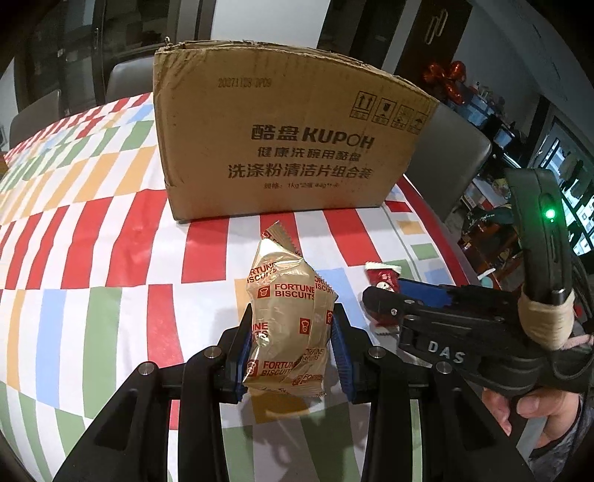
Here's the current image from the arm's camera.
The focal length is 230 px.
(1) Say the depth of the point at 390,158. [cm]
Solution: I'd say 19.2 centimeters.
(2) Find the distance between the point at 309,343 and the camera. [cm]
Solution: Its depth is about 9.3 centimeters.
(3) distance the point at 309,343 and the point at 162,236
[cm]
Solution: Around 16.2 centimeters, point to point.
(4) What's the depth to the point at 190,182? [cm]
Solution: 15.8 centimeters from the camera.
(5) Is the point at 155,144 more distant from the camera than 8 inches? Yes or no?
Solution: Yes.
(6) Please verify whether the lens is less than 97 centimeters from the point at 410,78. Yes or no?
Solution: No.
